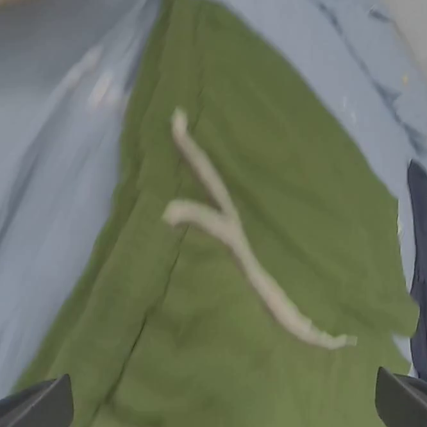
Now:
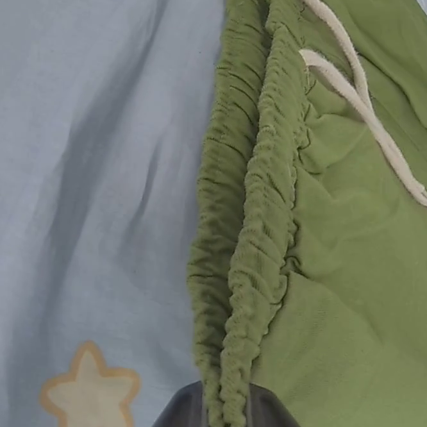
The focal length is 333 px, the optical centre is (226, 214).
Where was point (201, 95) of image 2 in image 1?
[48, 282]
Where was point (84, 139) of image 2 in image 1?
out of view
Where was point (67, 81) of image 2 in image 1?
out of view
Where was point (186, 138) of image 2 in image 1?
[28, 327]
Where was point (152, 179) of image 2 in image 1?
out of view
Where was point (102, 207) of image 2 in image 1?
out of view
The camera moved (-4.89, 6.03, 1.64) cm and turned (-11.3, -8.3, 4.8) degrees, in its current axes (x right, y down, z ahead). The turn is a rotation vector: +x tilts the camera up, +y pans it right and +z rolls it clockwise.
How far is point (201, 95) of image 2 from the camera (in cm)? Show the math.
Match in image 1: (48, 282)
Lens distortion: too large to triangulate
Depth ≈ 14.2 cm
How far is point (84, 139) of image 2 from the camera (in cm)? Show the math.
Match in image 1: out of view, so can't triangulate
Depth ≈ 10.9 cm
